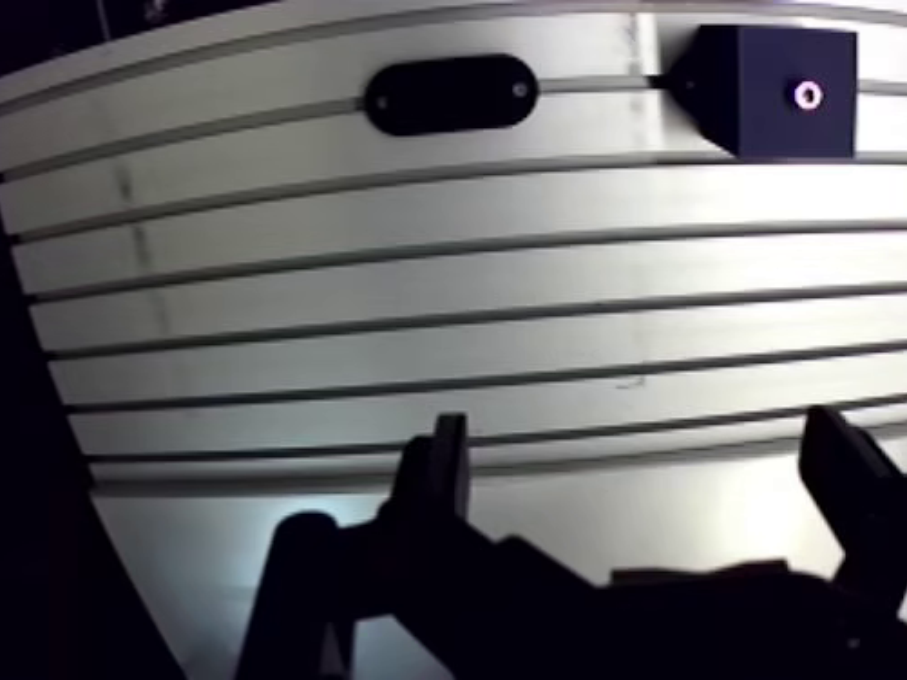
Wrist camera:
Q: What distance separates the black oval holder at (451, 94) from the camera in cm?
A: About 38.9 cm
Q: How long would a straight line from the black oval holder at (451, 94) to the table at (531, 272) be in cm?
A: About 12.9 cm
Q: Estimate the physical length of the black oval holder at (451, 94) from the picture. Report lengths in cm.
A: About 10.7 cm
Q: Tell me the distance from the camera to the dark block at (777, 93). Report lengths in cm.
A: About 33.9 cm
